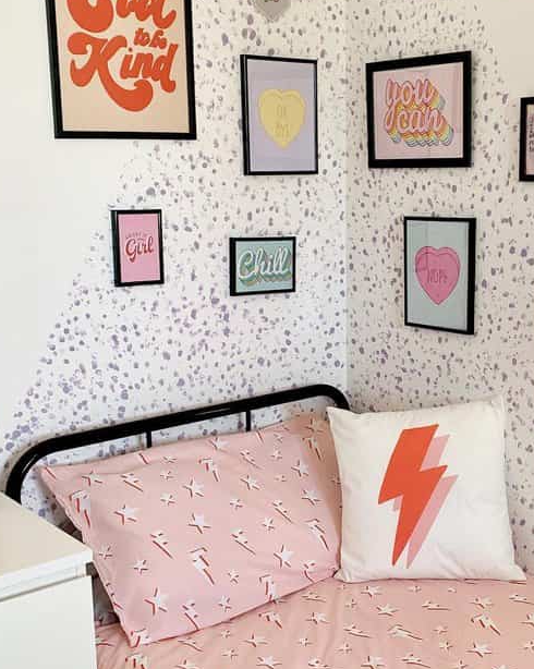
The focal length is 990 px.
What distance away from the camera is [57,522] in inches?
94.0

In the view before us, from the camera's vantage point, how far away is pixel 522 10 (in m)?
2.27

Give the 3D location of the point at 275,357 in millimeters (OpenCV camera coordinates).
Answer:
(24, 66, 2764)

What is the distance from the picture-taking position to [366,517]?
2359 mm

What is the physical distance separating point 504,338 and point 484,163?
0.43 metres

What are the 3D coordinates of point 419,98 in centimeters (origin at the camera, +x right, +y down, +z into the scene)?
(40, -61, 256)

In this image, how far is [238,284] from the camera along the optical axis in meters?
2.65

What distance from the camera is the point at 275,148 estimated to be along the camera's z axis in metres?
2.67

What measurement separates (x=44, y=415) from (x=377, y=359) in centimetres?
96

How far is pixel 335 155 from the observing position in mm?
2805

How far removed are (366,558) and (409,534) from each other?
118 millimetres

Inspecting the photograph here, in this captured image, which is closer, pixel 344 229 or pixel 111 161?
pixel 111 161

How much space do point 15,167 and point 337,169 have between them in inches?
37.3

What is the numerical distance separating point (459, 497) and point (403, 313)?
0.59m

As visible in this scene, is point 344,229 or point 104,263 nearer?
point 104,263

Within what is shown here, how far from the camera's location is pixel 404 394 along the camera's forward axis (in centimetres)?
275

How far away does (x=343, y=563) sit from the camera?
2.39 metres

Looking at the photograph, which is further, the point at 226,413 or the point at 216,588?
the point at 226,413

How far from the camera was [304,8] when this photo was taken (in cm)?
269

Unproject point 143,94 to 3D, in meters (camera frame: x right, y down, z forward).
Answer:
(-0.29, -0.58, 2.41)

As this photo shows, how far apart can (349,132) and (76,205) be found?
862 millimetres
